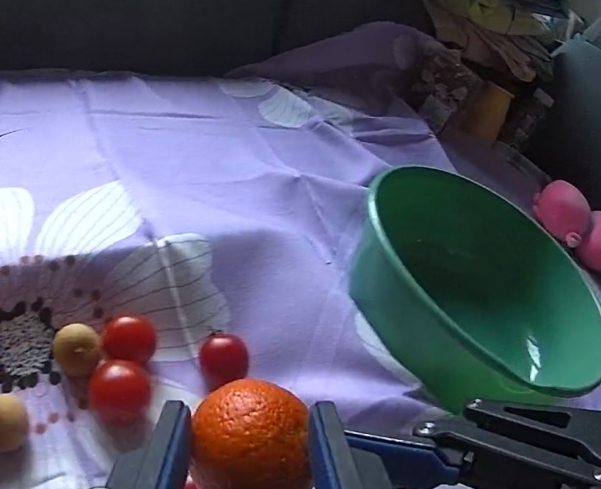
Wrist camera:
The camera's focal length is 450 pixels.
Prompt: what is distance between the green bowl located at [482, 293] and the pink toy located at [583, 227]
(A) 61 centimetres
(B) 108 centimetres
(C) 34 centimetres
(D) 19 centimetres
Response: C

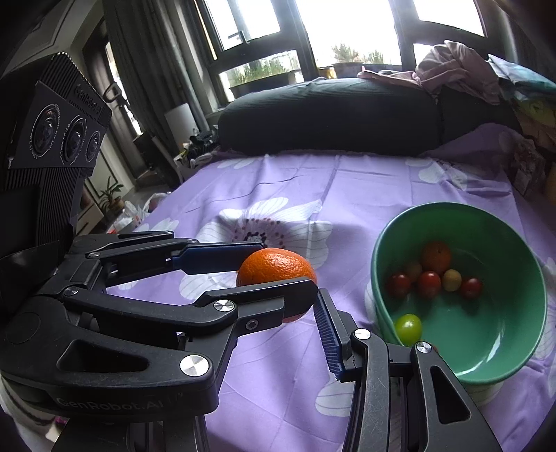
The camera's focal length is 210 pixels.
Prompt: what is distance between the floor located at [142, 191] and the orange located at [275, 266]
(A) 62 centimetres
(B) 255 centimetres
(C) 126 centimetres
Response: B

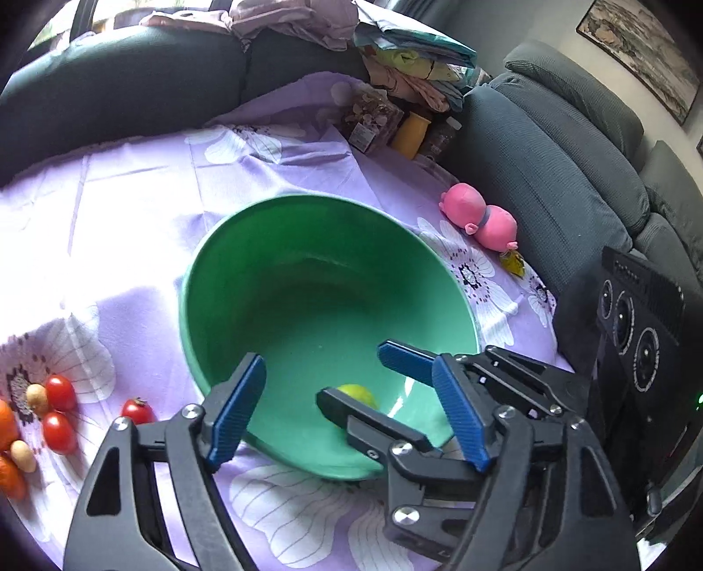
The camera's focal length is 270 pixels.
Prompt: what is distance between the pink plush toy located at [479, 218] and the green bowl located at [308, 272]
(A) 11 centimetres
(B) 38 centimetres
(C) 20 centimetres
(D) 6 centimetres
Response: B

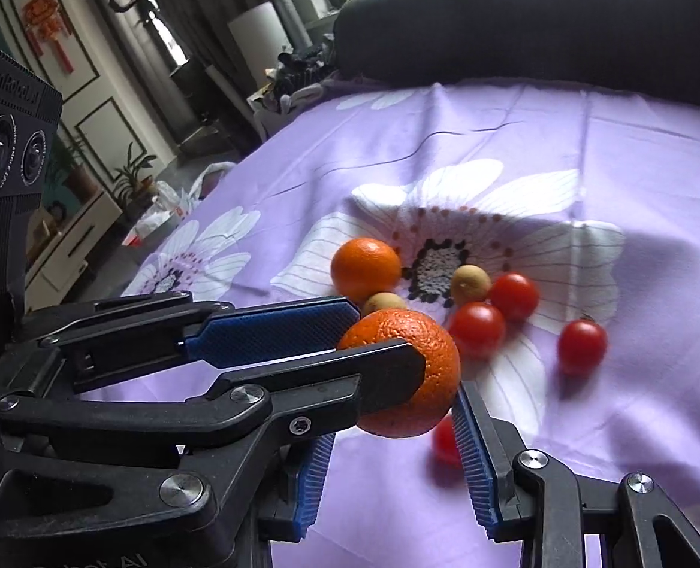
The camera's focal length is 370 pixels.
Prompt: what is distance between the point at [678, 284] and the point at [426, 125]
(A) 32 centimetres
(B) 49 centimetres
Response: A

